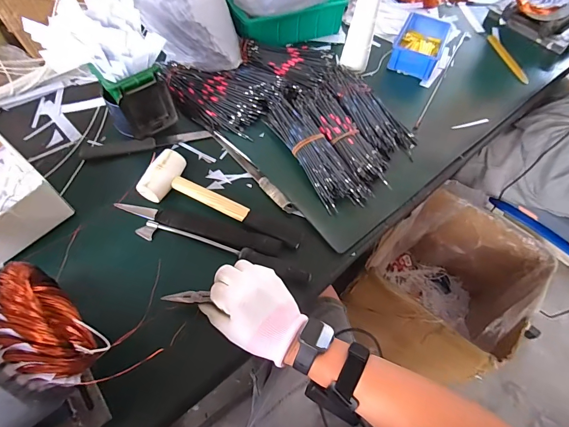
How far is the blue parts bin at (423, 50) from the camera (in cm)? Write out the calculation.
Opposite edges: (429, 16), (407, 75)
True size ≈ 13.7 cm
Apparent size = sqrt((429 - 407)^2 + (75 - 16)^2) = 63 px
Focal length ≈ 340 px
Distance = focal length * true size / apparent size = 340 * 13.7 / 63 = 73.9 cm
